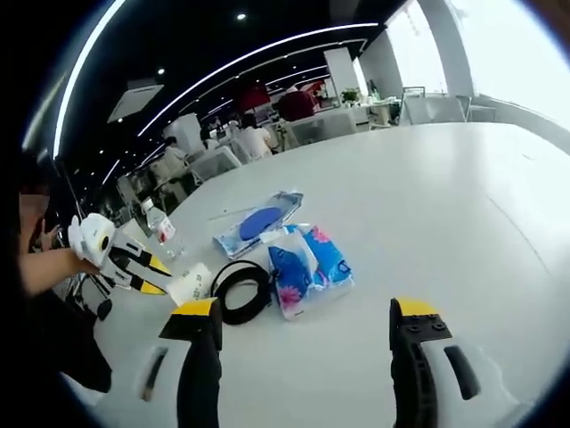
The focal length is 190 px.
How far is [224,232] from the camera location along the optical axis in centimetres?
45.7

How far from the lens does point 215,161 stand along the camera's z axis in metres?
1.083

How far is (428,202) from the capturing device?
313 millimetres

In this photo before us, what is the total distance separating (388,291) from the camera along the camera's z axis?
21.2 centimetres

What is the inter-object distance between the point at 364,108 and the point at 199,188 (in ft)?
8.552

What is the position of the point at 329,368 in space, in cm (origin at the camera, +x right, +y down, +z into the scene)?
(3.4, 16.6, 15.6)

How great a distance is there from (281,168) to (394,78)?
3616 mm

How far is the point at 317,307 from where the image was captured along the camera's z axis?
0.757ft

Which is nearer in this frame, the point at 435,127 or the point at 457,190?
the point at 457,190

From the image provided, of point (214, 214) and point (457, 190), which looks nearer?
point (457, 190)

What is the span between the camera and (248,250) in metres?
0.378

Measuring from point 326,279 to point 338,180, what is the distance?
34.2cm

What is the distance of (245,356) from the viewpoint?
0.193 m

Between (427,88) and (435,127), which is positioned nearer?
(435,127)

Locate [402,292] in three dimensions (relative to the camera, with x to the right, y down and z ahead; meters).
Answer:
(0.132, 0.095, 0.203)

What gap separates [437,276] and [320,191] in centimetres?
36.2

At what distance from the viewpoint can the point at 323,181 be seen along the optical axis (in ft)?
1.762

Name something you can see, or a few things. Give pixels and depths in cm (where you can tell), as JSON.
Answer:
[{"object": "white bench", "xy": [446, 204], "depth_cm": 28.9}, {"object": "small water bottle", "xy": [164, 232]}]
